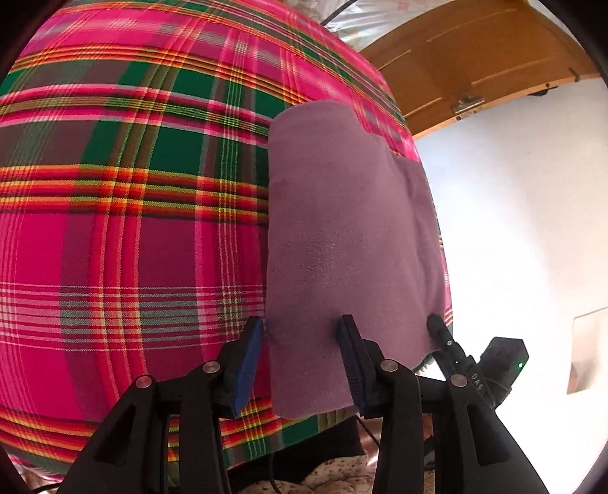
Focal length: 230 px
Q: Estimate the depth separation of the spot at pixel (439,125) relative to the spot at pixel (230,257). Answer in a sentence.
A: In this image, the spot at pixel (439,125) is behind the spot at pixel (230,257) by roughly 69.5 centimeters.
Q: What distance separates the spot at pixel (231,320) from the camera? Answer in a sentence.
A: The photo places the spot at pixel (231,320) at a depth of 13.2 centimeters.
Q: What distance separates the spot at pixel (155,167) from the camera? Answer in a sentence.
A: The distance from the camera to the spot at pixel (155,167) is 11.5 centimeters.
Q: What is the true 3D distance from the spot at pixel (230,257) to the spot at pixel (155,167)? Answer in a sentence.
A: Taking depth into account, the spot at pixel (230,257) and the spot at pixel (155,167) are 7.6 centimeters apart.
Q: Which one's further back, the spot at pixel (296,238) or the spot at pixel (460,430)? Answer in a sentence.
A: Ranking the spot at pixel (296,238) and the spot at pixel (460,430) by depth, the farther comes out as the spot at pixel (296,238).
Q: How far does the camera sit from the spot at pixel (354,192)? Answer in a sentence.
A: Looking through the camera, the spot at pixel (354,192) is about 15.5 centimeters away.
